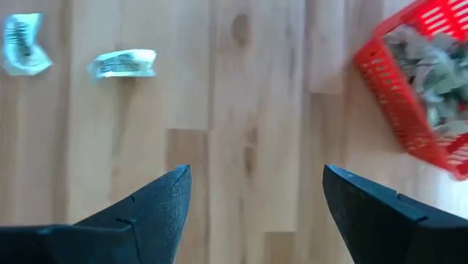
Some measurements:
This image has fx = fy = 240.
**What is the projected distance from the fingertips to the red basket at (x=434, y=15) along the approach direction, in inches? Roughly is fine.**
approximately 6 in

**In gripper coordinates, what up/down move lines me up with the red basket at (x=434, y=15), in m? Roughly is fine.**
0.08 m up

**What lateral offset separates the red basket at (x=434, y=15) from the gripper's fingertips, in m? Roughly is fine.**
0.18 m right

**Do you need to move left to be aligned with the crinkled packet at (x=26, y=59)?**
yes

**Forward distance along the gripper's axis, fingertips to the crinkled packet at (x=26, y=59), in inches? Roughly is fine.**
approximately 4 in

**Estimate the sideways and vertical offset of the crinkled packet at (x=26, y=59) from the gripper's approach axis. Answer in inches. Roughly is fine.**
7 in left and 2 in up

